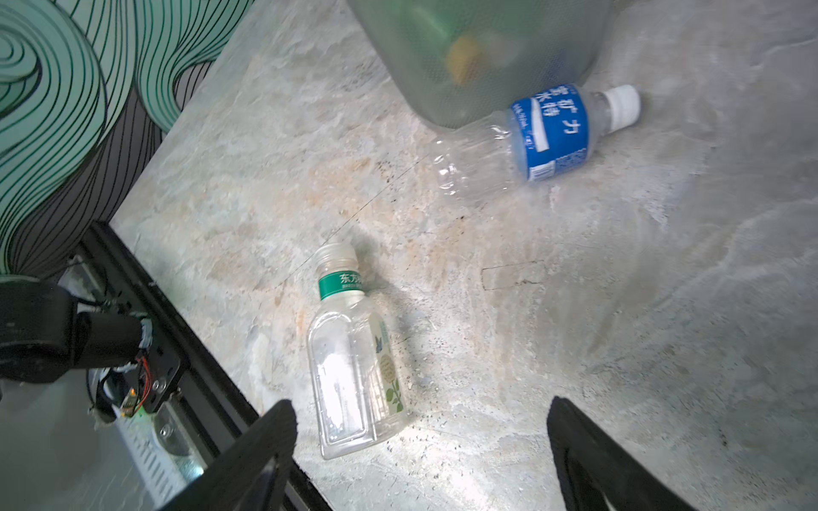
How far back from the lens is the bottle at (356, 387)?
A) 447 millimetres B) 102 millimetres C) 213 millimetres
C) 213 millimetres
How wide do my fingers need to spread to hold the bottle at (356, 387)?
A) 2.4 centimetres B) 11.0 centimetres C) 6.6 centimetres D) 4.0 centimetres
C) 6.6 centimetres
